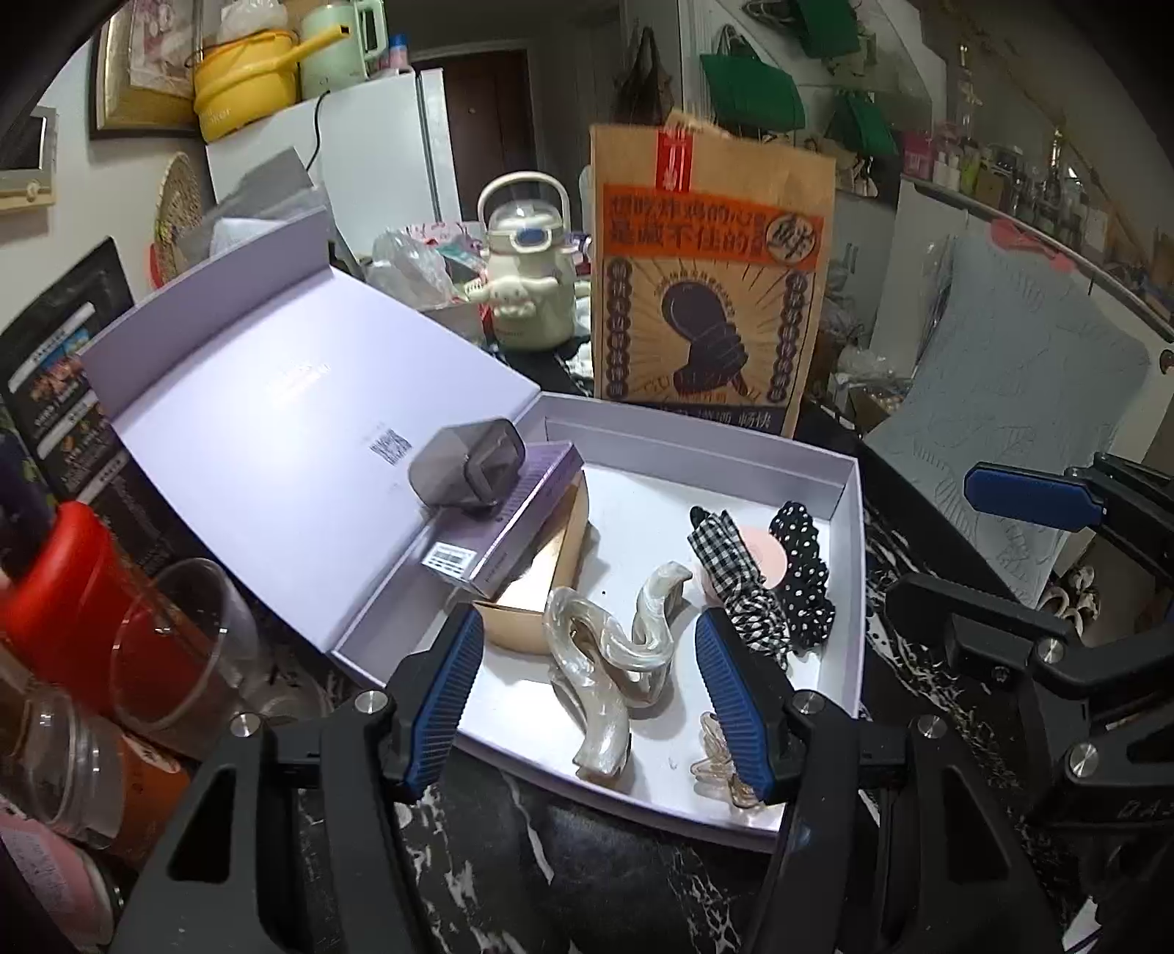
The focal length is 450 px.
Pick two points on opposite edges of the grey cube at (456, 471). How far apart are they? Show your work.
Physical size ≈ 6.1 cm
Edge pixels: (409, 480), (524, 459)
Apparent size = √((524 - 409)² + (480 - 459)²) = 117 px
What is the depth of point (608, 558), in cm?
27.3
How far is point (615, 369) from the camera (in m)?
0.29
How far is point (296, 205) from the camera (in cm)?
35.0
